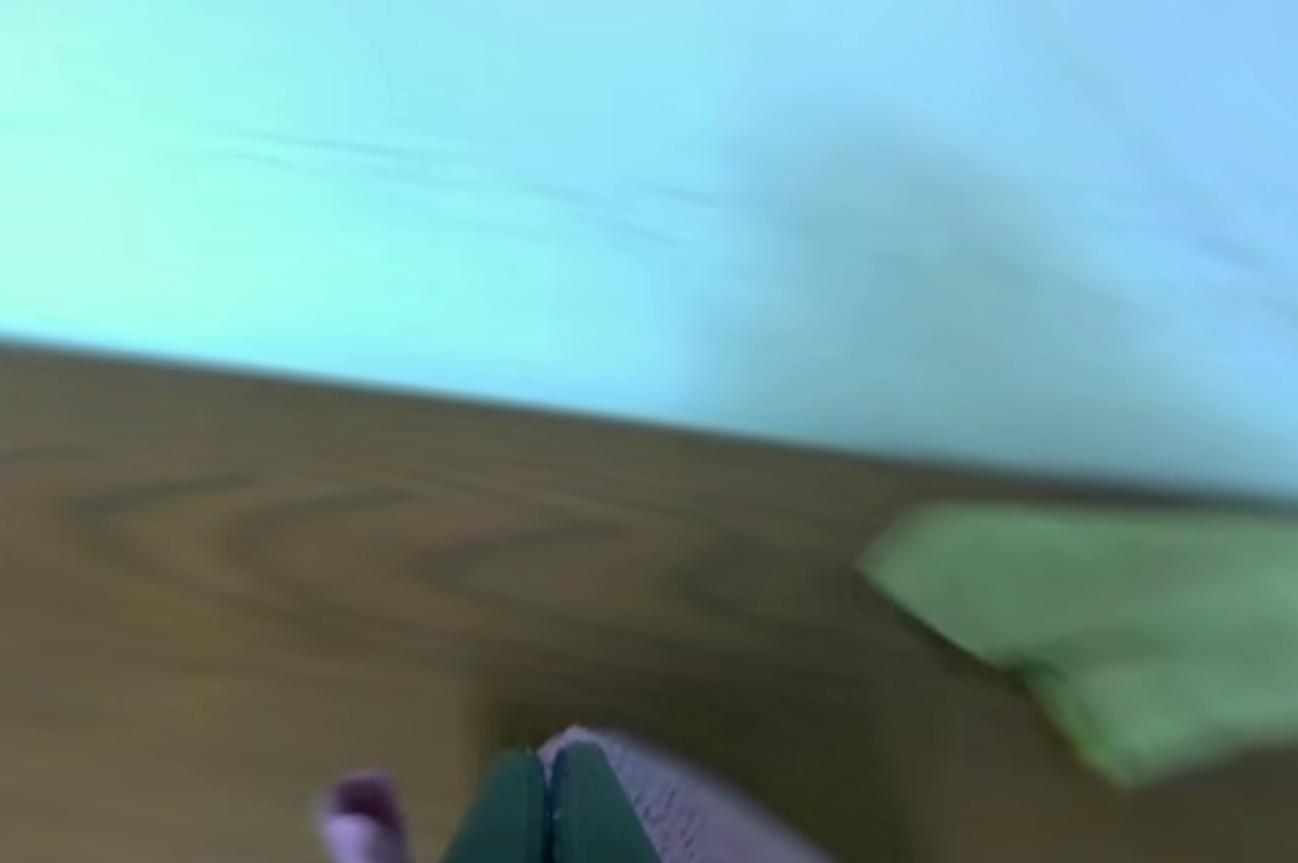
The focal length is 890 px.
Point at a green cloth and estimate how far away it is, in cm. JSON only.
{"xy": [1203, 632], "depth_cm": 40.5}
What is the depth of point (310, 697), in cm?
43.8
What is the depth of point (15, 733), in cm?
43.2
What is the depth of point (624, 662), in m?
0.445
